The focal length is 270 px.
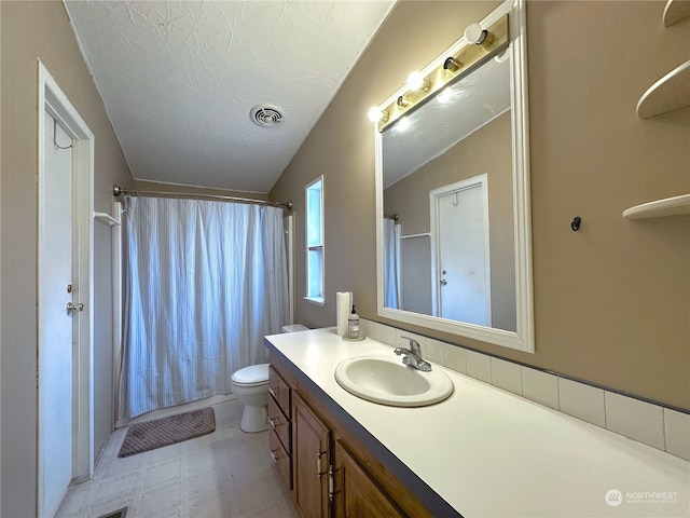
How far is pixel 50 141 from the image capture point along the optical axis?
1258 mm

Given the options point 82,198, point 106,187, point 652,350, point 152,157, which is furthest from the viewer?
point 152,157

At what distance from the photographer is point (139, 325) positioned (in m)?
2.18

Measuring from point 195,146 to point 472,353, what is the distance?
2618 millimetres

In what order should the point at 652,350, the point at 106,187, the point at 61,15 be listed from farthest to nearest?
the point at 106,187
the point at 61,15
the point at 652,350

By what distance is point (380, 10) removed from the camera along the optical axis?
4.65 ft

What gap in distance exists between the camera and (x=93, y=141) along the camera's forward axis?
1587 mm

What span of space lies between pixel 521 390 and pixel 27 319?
1.70 meters

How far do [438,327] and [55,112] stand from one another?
201 cm

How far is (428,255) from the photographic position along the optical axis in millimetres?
1264

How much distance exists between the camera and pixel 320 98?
198cm

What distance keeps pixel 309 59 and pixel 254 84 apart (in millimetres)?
416

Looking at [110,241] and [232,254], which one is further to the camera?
[232,254]

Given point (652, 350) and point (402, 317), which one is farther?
point (402, 317)

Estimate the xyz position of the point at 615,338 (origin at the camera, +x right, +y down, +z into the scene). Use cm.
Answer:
(67, 20, 67)

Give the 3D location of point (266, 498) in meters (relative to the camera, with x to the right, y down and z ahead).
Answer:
(-0.42, 1.29, 1.45)

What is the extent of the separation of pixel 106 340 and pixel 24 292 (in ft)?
3.94

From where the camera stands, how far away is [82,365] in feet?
4.95

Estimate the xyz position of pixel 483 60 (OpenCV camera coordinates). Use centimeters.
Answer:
(50, -72, 98)

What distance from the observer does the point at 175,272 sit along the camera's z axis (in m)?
2.33

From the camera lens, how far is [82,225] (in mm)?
1518

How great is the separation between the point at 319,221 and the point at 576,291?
72.9 inches

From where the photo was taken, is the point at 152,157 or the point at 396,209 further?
the point at 152,157
